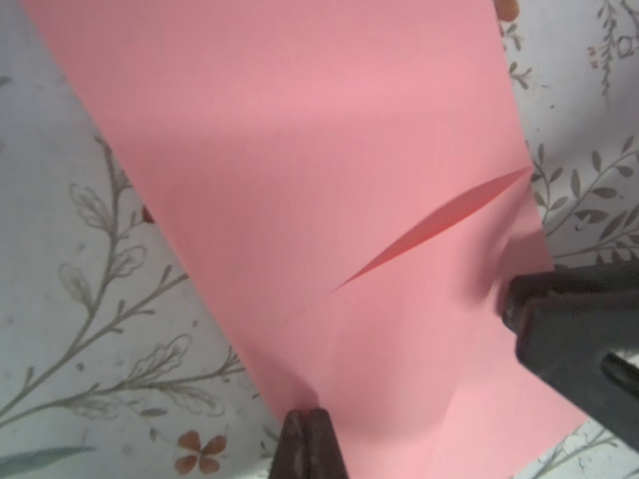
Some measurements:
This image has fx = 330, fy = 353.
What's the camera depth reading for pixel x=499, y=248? Roughly 4.1 inches from the viewpoint.
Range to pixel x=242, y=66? The depth is 3.0 inches.
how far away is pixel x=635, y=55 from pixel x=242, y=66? 4.7 inches or so.
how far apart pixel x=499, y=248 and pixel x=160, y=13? I'd say 4.2 inches.
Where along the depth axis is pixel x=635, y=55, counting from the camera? 4.1 inches from the camera.
